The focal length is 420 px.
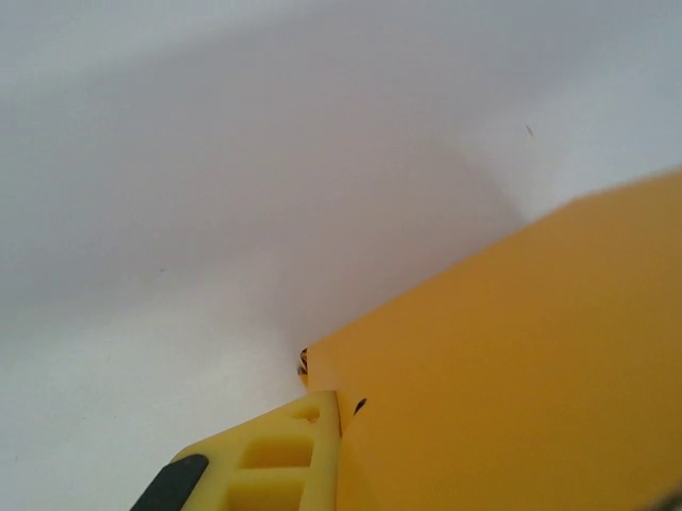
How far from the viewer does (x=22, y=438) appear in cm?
17.3

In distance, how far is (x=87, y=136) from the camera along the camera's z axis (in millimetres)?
202

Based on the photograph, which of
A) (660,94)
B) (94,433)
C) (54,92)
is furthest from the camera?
(660,94)

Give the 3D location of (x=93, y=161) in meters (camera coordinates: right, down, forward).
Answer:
(-0.118, -0.045, 0.200)

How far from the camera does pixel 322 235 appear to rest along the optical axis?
8.49 inches

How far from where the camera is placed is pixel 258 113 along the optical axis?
0.727 feet

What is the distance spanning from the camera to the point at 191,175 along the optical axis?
20.8cm

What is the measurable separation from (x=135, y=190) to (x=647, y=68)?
336mm

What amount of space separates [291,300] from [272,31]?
151mm

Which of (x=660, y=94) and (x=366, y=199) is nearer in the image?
(x=366, y=199)

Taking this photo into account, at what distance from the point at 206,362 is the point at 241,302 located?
0.103 ft

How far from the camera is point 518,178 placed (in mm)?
247

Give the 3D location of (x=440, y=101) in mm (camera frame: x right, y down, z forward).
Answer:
(61, -91, 246)

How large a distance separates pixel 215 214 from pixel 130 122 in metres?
0.063

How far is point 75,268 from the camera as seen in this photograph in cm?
18.9

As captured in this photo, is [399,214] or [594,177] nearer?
[399,214]

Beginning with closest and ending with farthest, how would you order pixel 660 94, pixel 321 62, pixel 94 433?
pixel 94 433
pixel 321 62
pixel 660 94

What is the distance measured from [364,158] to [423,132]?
1.57 inches

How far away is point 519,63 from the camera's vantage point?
0.865 feet

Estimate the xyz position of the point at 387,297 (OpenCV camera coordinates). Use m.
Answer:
(0.026, 0.022, 0.216)

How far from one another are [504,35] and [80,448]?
324 mm

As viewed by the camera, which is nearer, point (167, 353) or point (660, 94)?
point (167, 353)

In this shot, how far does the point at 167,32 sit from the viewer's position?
0.724 feet
